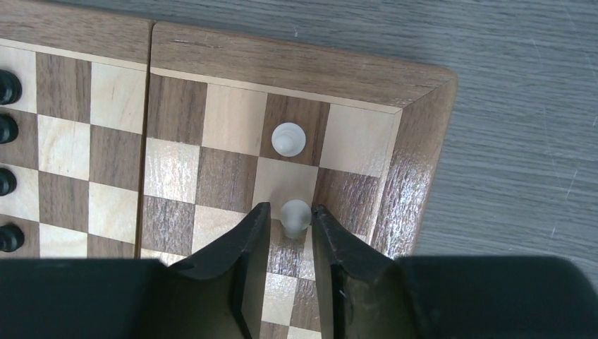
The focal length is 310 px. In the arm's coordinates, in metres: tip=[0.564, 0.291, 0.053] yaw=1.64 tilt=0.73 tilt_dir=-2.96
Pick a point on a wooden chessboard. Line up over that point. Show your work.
Wooden chessboard: pixel (142, 179)
Where the gripper would land: (289, 210)
Offset right in the image ≈ -0.078 m
Offset up in the image ≈ 0.013 m
Image right, in the arm's axes = (cos(yaw), sin(yaw)) = (cos(1.64), sin(1.64)) = (-0.069, 0.998)
Image up, in the arm's axes = (-sin(yaw), cos(yaw)) = (-0.998, -0.069)
Move = offset right × image right + offset up × image up = -0.078 × (-0.069, 0.998) + 0.013 × (-0.998, -0.069) = (-0.008, -0.079) m
New position = tip + move = (0.564, 0.291) + (-0.008, -0.079) = (0.556, 0.212) m
Length of the move = √((-0.008)² + (-0.079)²) = 0.079 m
Lined up before moving (within 0.02 m)? 0.079 ≥ 0.02, so no
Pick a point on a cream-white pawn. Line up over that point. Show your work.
Cream-white pawn: pixel (295, 211)
Where the gripper would land: (289, 210)
Offset right in the image ≈ 0.003 m
Offset up in the image ≈ 0.000 m
Image right, in the arm's axes = (cos(yaw), sin(yaw)) = (cos(1.64), sin(1.64)) = (-0.069, 0.998)
Image up, in the arm's axes = (-sin(yaw), cos(yaw)) = (-0.998, -0.069)
Move = offset right × image right + offset up × image up = 0.003 × (-0.069, 0.998) + 0.000 × (-0.998, -0.069) = (0.000, 0.003) m
New position = tip + move = (0.564, 0.291) + (0.000, 0.003) = (0.564, 0.294) m
Length of the move = √(0.000² + 0.003²) = 0.003 m
Lined up before moving (within 0.02 m)? 0.003 < 0.02, so yes
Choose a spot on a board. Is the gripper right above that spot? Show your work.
Board: pixel (75, 49)
Where the gripper would land: (289, 210)
Offset right in the image ≈ -0.105 m
Offset up in the image ≈ 0.078 m
Image right, in the arm's axes = (cos(yaw), sin(yaw)) = (cos(1.64), sin(1.64)) = (-0.069, 0.998)
Image up, in the arm's axes = (-sin(yaw), cos(yaw)) = (-0.998, -0.069)
Move = offset right × image right + offset up × image up = -0.105 × (-0.069, 0.998) + 0.078 × (-0.998, -0.069) = (-0.071, -0.110) m
New position = tip + move = (0.564, 0.291) + (-0.071, -0.110) = (0.493, 0.181) m
Length of the move = √((-0.071)² + (-0.110)²) = 0.131 m
Lined up (within 0.02 m)? 0.131 ≥ 0.02, so no
